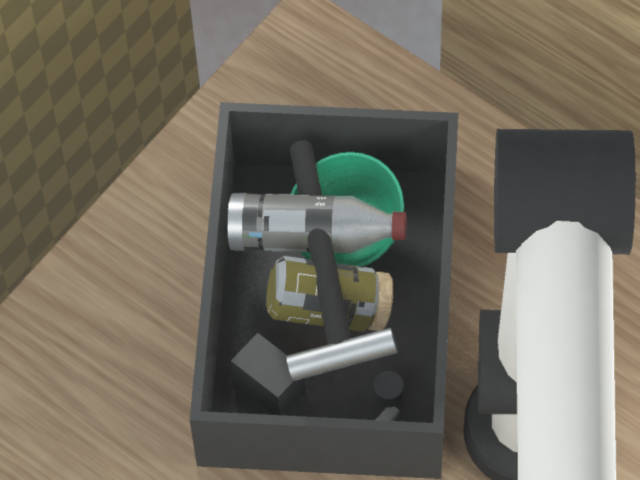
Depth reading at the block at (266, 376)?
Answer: roughly 2.82 meters
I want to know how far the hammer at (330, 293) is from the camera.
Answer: roughly 2.76 meters
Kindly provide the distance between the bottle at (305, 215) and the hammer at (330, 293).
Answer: roughly 0.10 meters
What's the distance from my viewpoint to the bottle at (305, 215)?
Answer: roughly 2.82 meters
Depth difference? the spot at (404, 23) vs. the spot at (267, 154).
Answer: roughly 1.23 meters
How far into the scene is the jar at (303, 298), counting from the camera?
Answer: roughly 2.78 meters
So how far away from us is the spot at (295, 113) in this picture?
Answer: roughly 2.90 meters
